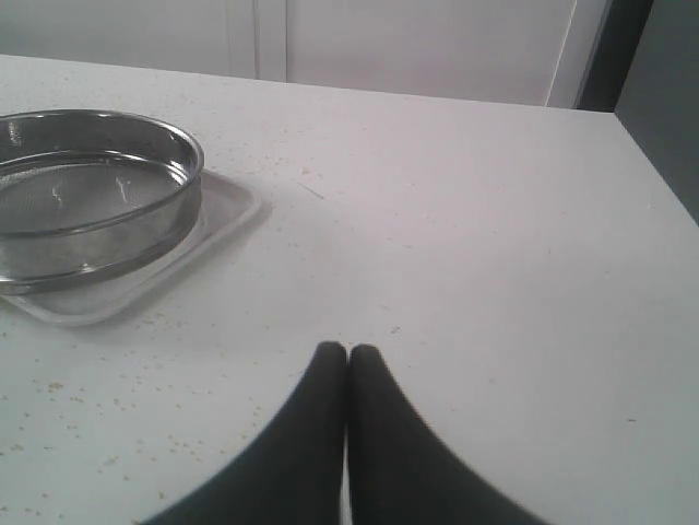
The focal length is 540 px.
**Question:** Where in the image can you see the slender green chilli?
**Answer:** not in this picture

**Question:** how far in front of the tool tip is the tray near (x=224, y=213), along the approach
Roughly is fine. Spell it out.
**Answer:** thirteen inches

